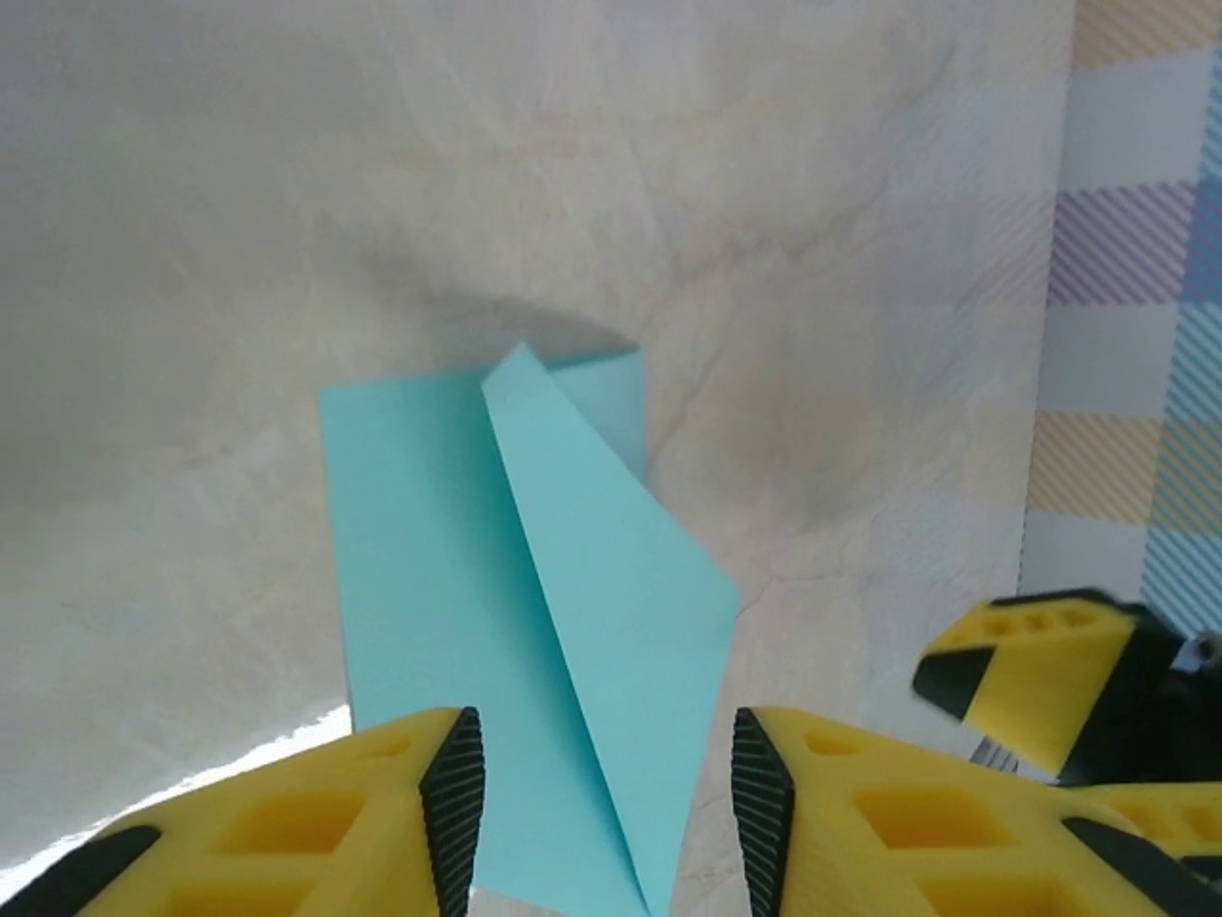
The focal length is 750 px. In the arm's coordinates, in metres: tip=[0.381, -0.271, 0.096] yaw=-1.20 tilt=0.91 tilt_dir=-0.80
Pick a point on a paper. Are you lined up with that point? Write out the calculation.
Paper: pixel (520, 583)
Spot straight below the gripper: (302, 616)
Gap right in the image ≈ 0.055 m
Gap up in the image ≈ -0.007 m (measured in the arm's xy plane; from this camera angle, the point appears above the landing spot)
Image right, in the arm's axes = (cos(yaw), sin(yaw)) = (cos(-1.20), sin(-1.20)) = (0.362, -0.932)
Image up, in the arm's axes = (-sin(yaw), cos(yaw)) = (0.932, 0.362)
Move = gap right × image right + gap up × image up = 0.055 × (0.362, -0.932) + (-0.007) × (0.932, 0.362) = (0.013, -0.054) m
Target = tip + move = (0.381, -0.271) + (0.013, -0.054) = (0.394, -0.325) m
Length of the move = √(0.013² + (-0.054)²) = 0.056 m
Lined up (within 0.02 m)? 0.056 ≥ 0.02, so no
